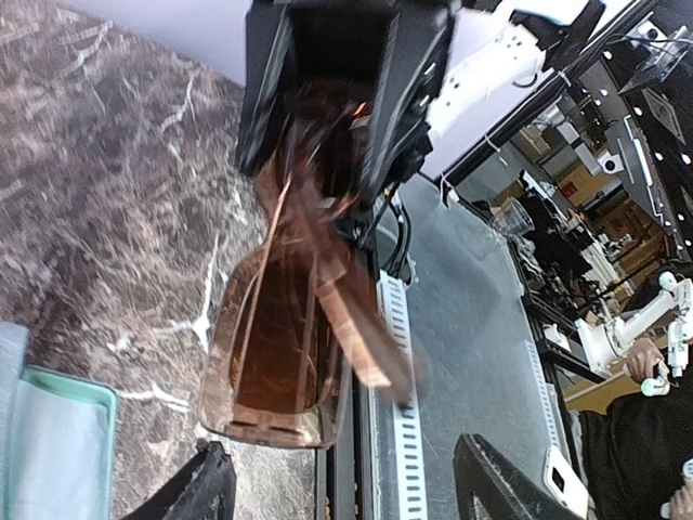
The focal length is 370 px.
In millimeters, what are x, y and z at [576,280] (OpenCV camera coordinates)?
(2534, 195, 3375)

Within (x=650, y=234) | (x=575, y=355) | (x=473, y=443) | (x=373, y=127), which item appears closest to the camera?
(x=473, y=443)

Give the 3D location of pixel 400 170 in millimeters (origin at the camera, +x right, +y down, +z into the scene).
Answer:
(76, -110, 436)

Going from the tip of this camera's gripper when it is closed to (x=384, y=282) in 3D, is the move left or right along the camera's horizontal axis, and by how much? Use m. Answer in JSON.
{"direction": "right", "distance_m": 0.057}

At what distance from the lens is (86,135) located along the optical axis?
0.30m

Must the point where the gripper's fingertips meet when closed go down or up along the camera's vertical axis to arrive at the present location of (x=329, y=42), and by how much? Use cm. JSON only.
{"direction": "up", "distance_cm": 15.5}

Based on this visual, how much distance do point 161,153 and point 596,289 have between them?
4.45 m

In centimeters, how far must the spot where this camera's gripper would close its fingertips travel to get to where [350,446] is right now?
23.5

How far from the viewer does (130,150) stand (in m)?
0.33

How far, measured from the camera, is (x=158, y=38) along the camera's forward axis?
1.559 ft

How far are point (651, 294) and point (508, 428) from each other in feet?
7.76

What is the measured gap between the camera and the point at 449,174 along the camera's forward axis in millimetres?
746

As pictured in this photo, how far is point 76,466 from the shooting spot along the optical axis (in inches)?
6.48

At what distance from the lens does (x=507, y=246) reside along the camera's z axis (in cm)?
84.7

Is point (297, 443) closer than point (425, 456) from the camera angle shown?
Yes

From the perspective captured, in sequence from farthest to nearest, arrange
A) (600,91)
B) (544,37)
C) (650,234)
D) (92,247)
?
(600,91) > (650,234) > (544,37) > (92,247)

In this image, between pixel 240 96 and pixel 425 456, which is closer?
pixel 425 456

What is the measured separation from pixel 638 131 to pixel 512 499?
649 millimetres

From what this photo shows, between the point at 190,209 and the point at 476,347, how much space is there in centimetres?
42.6

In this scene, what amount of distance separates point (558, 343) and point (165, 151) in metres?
0.80

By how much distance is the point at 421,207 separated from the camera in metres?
0.65

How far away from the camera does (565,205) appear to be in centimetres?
430.8

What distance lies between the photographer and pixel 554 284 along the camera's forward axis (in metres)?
3.15

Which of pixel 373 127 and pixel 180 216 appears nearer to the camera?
pixel 373 127

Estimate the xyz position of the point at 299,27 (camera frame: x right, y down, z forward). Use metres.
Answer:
(-0.017, -0.105, 0.145)

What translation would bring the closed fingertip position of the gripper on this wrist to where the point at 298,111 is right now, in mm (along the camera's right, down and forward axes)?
(-20, -120, 62)

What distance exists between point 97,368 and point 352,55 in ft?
0.81
